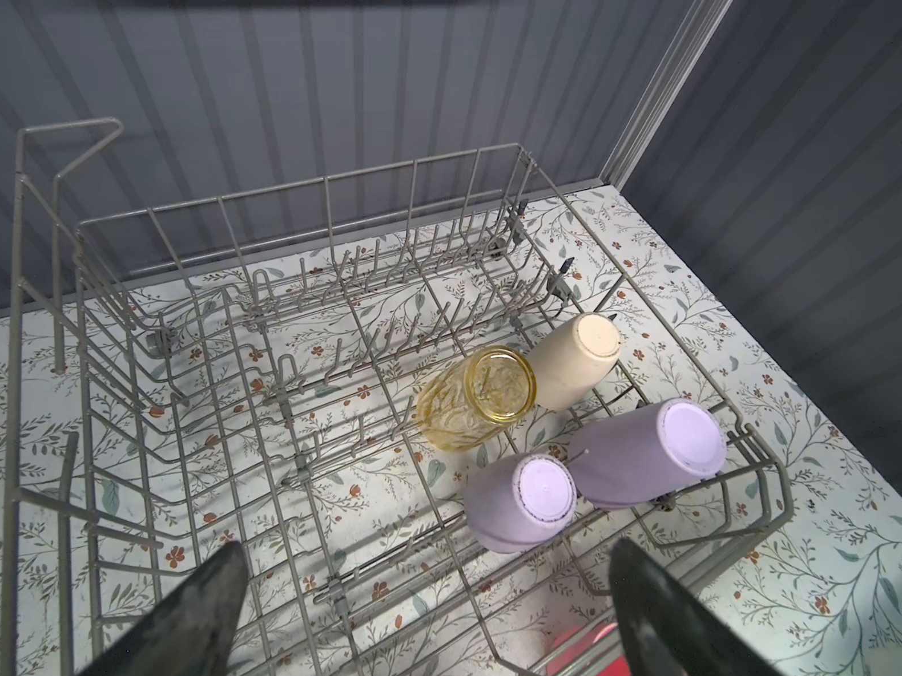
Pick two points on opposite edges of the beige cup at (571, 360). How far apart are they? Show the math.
True size ~ 6.5 cm
Edge pixels: (549, 335), (594, 385)
Size in pixels = sqrt((594 - 549)**2 + (385 - 335)**2) = 67 px
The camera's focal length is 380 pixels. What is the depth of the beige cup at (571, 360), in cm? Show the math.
Depth = focal length * true size / size in pixels = 380 * 6.5 / 67 = 36.9 cm
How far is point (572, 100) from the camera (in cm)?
62.6
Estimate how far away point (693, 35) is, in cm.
59.9
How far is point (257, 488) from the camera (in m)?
0.41
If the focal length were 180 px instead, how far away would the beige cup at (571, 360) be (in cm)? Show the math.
Depth = focal length * true size / size in pixels = 180 * 6.5 / 67 = 17.5 cm
